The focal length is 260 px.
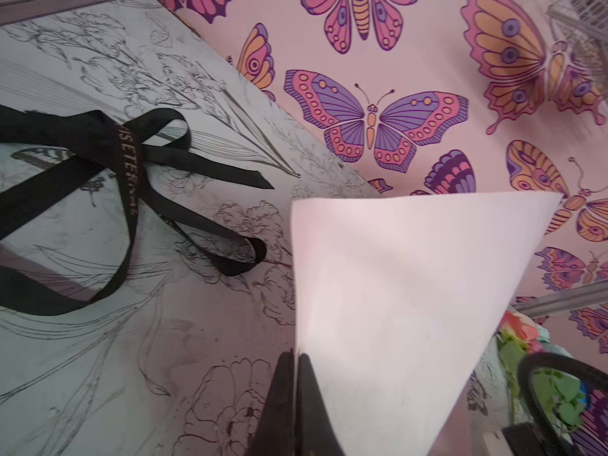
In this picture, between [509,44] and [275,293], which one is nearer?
[275,293]

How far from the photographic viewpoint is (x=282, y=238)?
12.87 inches

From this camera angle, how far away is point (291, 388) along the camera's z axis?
0.07 metres

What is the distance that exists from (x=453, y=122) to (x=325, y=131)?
0.24m

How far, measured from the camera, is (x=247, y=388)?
22.3 centimetres

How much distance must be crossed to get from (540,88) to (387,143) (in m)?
0.24

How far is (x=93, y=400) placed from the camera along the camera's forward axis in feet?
0.53

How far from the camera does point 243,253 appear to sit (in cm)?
28.2

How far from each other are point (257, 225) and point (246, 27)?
343mm

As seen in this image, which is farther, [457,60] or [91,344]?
[457,60]

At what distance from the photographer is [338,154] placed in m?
0.56

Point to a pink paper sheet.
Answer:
(398,295)

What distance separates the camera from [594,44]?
0.37 meters

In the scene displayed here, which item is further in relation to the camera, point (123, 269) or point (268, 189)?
point (268, 189)

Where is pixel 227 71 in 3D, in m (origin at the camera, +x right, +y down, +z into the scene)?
(-0.129, -0.247, 0.422)

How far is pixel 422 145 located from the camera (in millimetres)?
520

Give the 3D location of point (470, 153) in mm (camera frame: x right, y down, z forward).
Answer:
(328, -139, 518)

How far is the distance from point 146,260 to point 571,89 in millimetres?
646

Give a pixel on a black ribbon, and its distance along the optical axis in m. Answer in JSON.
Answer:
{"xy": [121, 185], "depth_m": 0.200}
